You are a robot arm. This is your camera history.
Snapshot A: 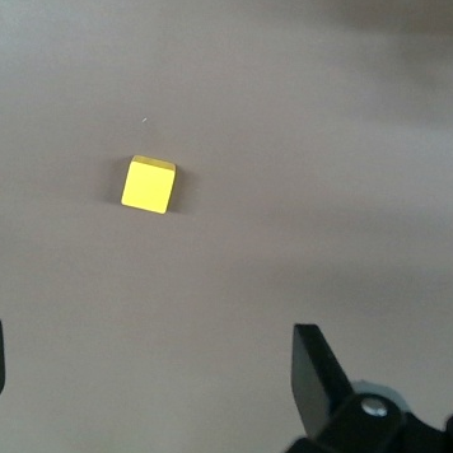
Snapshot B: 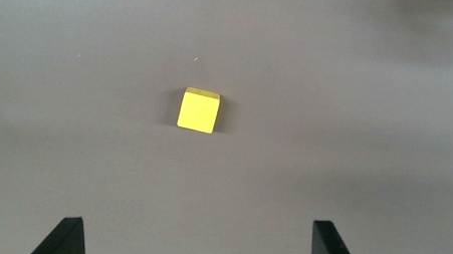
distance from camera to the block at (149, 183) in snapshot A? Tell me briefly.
Looks like 535 millimetres.
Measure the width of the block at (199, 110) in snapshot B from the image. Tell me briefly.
About 54 millimetres across.
